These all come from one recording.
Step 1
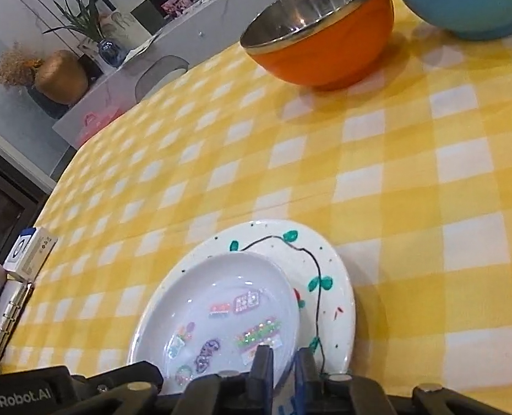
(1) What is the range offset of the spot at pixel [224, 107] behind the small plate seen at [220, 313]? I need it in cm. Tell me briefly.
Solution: 24.8cm farther.
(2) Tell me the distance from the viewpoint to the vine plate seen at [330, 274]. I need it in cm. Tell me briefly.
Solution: It's roughly 16.2cm from the lens.
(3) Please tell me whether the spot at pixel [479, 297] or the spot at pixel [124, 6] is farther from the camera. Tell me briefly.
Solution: Farther: the spot at pixel [124, 6]
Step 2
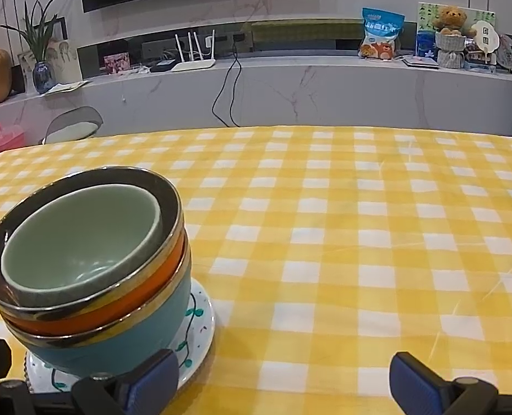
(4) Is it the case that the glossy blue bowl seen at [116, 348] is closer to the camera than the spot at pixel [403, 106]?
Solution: Yes
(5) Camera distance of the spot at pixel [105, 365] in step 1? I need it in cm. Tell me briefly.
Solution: Approximately 27.1cm.
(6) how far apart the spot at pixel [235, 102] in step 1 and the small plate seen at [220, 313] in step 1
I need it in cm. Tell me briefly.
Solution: Looks like 28.3cm.
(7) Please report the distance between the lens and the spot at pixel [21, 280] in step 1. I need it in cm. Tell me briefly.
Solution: 48.0cm.
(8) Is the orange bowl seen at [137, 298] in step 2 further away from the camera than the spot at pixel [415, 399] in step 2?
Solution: Yes
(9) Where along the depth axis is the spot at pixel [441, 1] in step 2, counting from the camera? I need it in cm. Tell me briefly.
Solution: The spot at pixel [441, 1] in step 2 sits about 159.5cm away.
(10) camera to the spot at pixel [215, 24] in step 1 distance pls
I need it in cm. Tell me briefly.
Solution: Maybe 168.7cm.
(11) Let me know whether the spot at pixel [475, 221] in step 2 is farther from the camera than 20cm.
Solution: Yes
